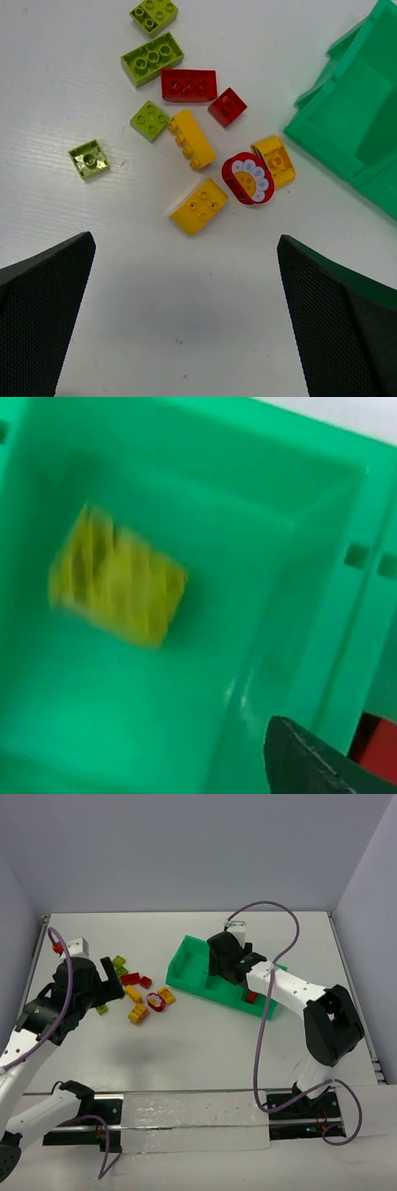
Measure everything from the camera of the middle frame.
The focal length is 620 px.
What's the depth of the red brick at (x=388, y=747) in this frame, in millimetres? About 224 mm
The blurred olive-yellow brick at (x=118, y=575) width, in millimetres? About 49 mm
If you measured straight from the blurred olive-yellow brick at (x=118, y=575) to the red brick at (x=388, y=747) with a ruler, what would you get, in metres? About 0.117 m
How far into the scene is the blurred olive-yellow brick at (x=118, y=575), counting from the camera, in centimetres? About 22.8 cm
